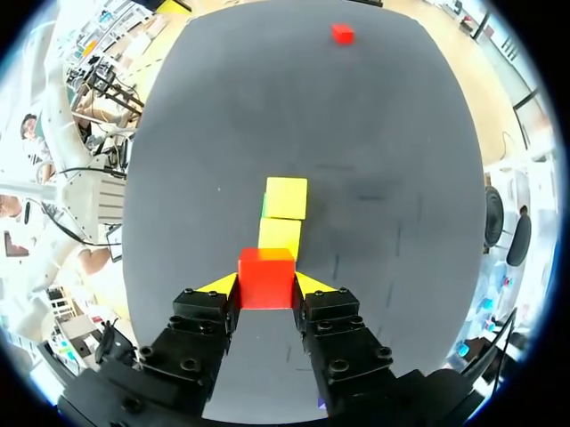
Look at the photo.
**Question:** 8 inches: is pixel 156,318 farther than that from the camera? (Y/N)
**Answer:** Y

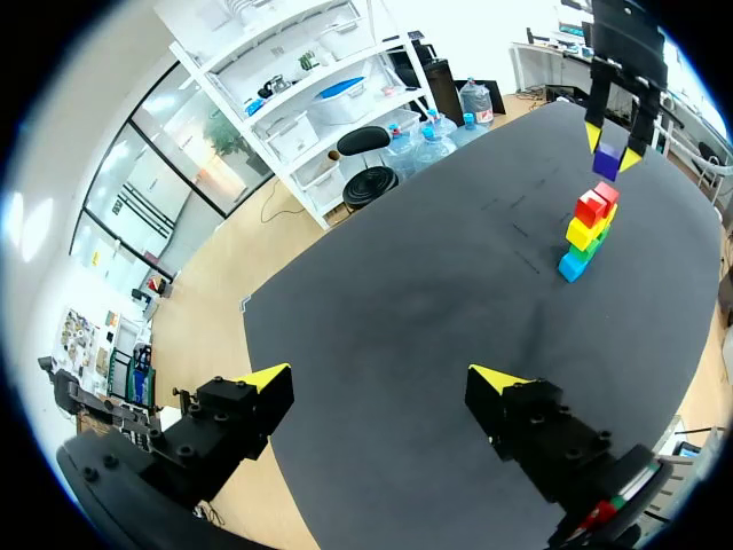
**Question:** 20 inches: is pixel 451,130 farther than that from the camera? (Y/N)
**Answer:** Y

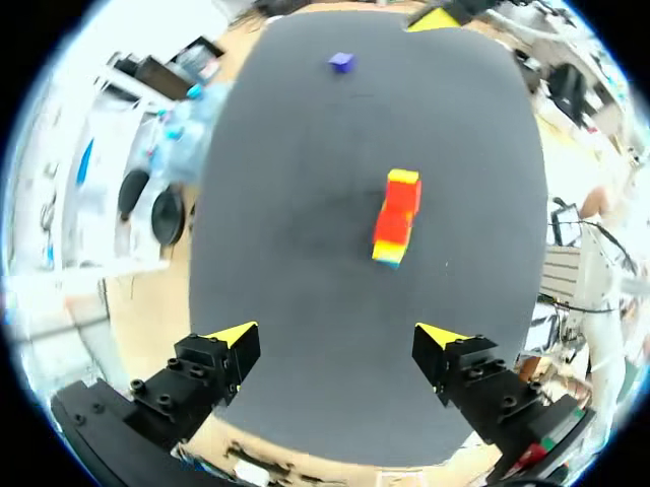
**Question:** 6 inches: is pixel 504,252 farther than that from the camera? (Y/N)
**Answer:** Y

